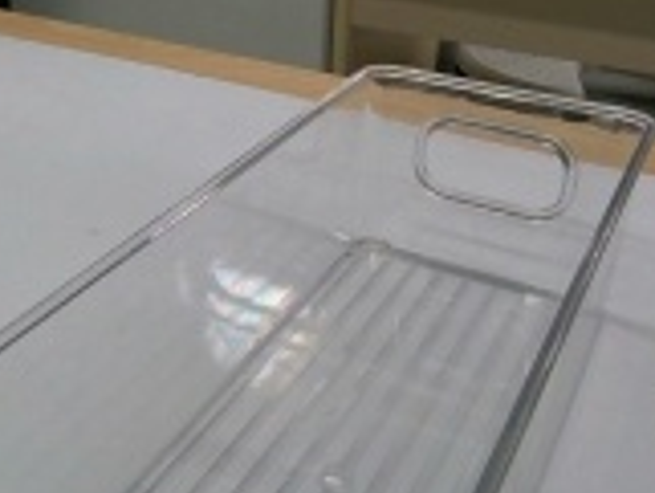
**Question:** the point at (x=412, y=95) vs the point at (x=6, y=450), which is further away
**Answer:** the point at (x=412, y=95)

**Question:** Estimate depth: the point at (x=376, y=2).
**Answer:** 157.4 cm

**Question:** Is the point at (x=632, y=425) nearer than 11 cm to the camera or not? Return a boolean.
**Answer:** false

**Question:** dist the point at (x=6, y=450) to the point at (x=632, y=425)?
**Answer:** 17.8 cm

**Question:** Okay, the point at (x=518, y=429) versus the point at (x=290, y=79): which one's closer to the camera?
**Answer:** the point at (x=518, y=429)

**Question:** From the point at (x=412, y=95), how far is the point at (x=518, y=429)?
**Answer:** 17.5 cm

**Question:** Give me the depth of the point at (x=63, y=368).
**Answer:** 20.5 cm

